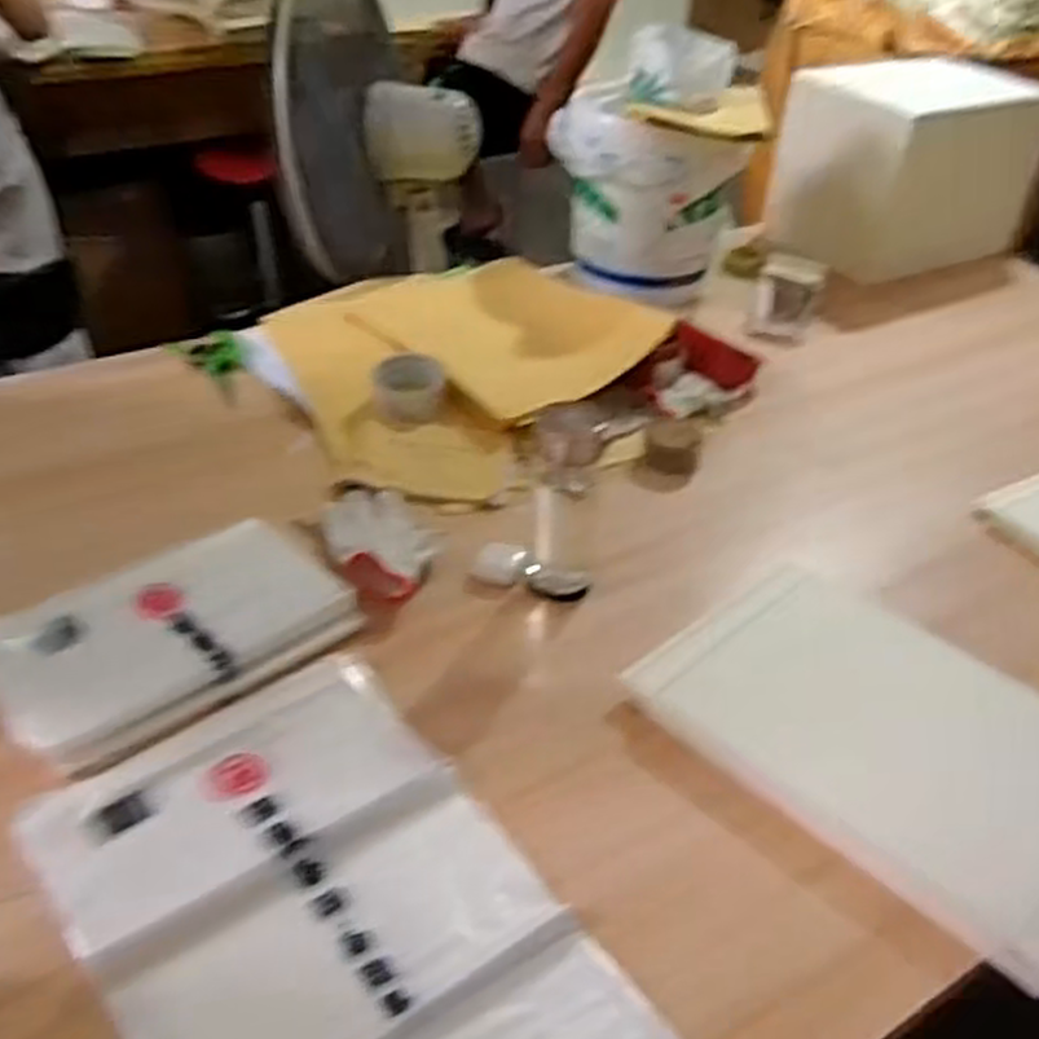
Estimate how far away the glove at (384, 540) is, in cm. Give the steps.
Opposite edges: (335, 495), (417, 593)
Real span ≈ 13.3 cm
Span in pixels = sqrt((417 - 335)^2 + (593 - 495)^2) = 128 px
Focal length ≈ 980 px
Depth = focal length * real span / span in pixels = 980 * 13.3 / 128 = 101.8 cm
